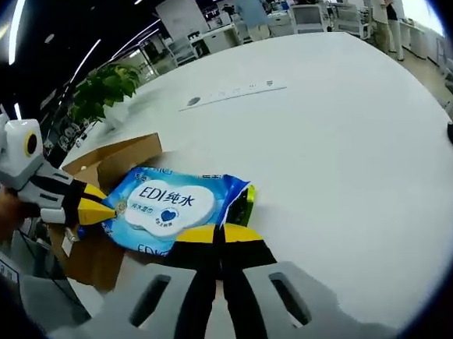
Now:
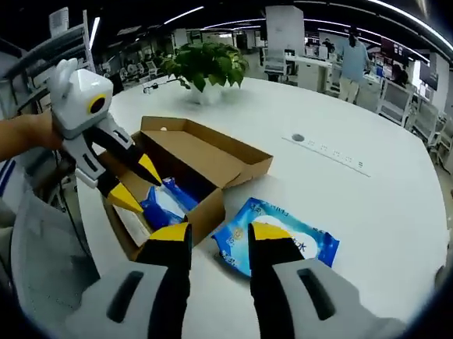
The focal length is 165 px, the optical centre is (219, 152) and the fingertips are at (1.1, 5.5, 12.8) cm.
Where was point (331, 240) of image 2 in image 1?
[233, 181]
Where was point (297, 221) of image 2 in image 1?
[181, 176]
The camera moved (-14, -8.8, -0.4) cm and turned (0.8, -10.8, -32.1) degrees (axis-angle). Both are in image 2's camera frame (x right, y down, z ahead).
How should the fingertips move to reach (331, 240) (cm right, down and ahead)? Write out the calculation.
Match in image 1: (233, 181)
Lens distortion: too large to triangulate
Estimated depth ≈ 17.5 cm
Right of the camera ≈ 16.7 cm
Down from the camera ≈ 13.0 cm
From the fingertips = (right, down, depth) - fingertips = (16.7, 13.0, 17.5) - (1.1, 5.5, 12.8) = (15.6, 7.5, 4.7) cm
If I closed now, would that point be between the fingertips? no
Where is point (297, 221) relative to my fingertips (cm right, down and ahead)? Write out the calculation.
Match in image 1: (181, 176)
Lens distortion: too large to triangulate
Estimated depth ≈ 21.7 cm
Right of the camera ≈ 12.1 cm
Down from the camera ≈ 10.7 cm
From the fingertips = (right, down, depth) - fingertips = (12.1, 10.7, 21.7) - (1.1, 5.5, 12.8) = (11.0, 5.2, 8.9) cm
If I closed now, would that point be between the fingertips? no
